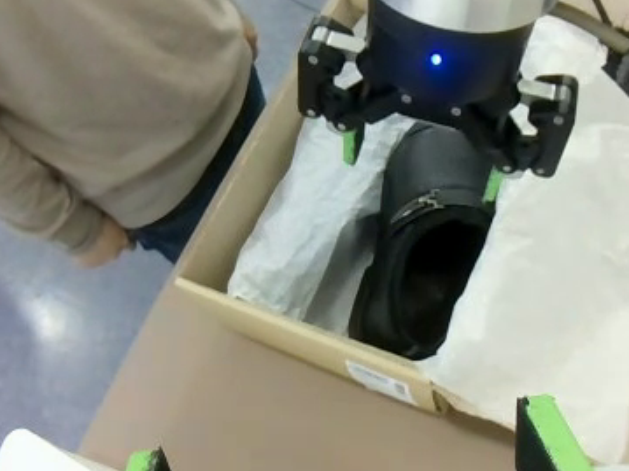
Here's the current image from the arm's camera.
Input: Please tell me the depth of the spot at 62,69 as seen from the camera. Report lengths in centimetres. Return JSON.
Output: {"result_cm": 57.3}
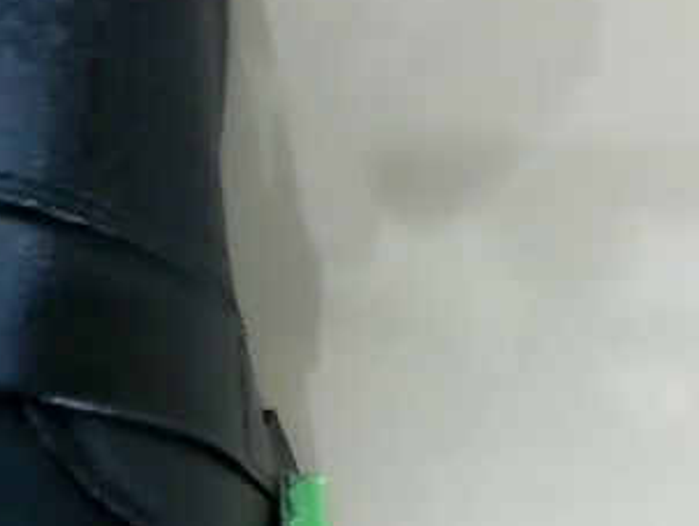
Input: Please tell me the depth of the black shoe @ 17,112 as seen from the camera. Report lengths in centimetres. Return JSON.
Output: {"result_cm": 9.3}
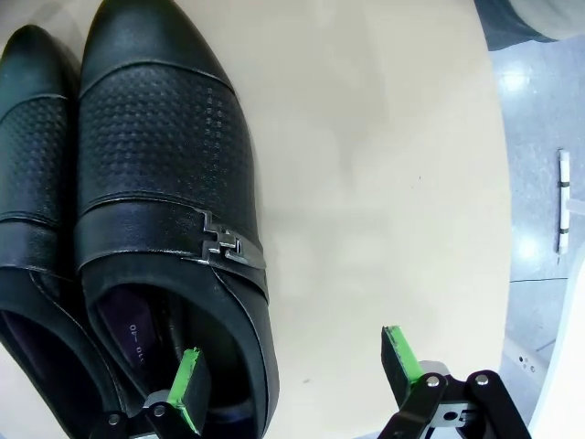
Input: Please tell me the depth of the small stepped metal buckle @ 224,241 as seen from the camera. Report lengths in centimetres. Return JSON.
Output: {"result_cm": 13.0}
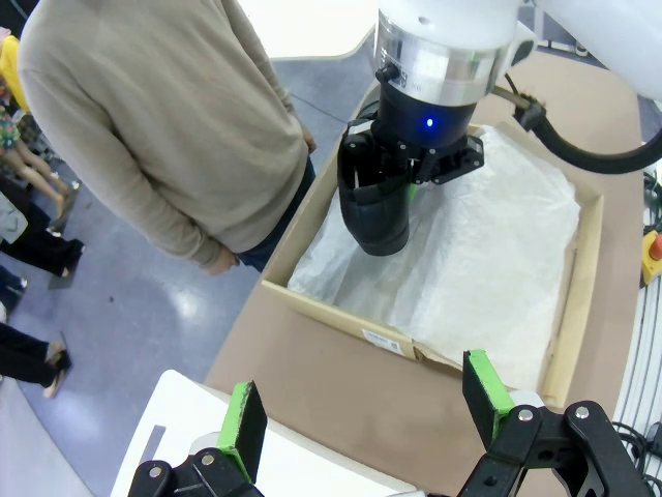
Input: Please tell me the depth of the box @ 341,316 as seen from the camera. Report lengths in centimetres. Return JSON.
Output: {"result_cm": 42.9}
